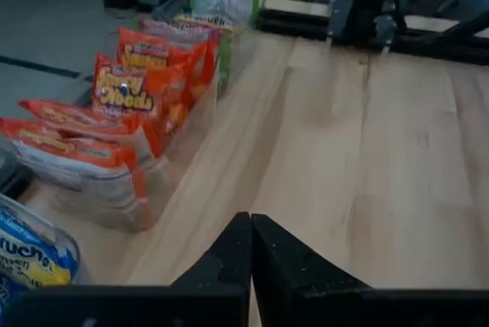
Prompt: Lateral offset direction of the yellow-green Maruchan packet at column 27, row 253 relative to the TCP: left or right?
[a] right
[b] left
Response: [b]

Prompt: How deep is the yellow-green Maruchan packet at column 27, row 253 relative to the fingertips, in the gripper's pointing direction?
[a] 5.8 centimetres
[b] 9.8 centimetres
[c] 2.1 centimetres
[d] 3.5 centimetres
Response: [b]

